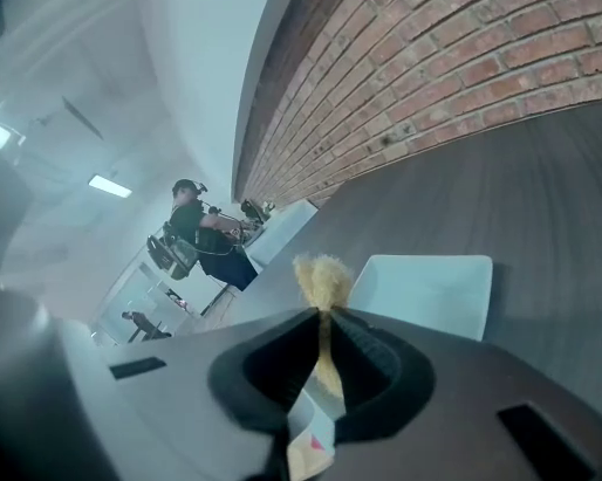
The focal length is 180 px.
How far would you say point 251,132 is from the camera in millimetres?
1165

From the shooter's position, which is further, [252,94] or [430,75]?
[252,94]

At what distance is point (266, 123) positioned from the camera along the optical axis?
3.120 ft

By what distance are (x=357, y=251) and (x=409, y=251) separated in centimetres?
12.0

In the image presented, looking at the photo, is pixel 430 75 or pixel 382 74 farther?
pixel 382 74

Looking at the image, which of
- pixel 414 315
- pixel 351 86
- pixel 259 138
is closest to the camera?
pixel 414 315

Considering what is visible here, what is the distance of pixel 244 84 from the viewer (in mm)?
613

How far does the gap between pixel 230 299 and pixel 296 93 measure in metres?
3.806

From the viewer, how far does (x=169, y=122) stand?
2.234 meters

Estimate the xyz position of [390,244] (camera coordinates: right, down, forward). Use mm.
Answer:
(164, 9, 300)

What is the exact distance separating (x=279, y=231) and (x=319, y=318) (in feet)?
3.855

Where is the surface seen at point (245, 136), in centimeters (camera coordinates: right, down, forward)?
(-45.7, -80.7, 124.0)

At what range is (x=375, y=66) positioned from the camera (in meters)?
0.343

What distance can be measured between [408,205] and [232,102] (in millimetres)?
1007

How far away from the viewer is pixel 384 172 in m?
0.562

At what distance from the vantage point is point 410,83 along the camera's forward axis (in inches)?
12.59

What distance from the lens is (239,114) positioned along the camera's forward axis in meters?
0.847

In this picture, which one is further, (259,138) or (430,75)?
(259,138)

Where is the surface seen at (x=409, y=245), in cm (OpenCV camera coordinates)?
(17.8, 1.1, 26.1)

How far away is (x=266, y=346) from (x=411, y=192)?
426 millimetres

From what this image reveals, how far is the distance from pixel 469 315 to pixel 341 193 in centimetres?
68.0

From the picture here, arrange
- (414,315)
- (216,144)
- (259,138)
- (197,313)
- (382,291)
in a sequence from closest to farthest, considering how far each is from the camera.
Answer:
(414,315)
(382,291)
(259,138)
(216,144)
(197,313)

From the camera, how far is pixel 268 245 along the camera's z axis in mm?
1240
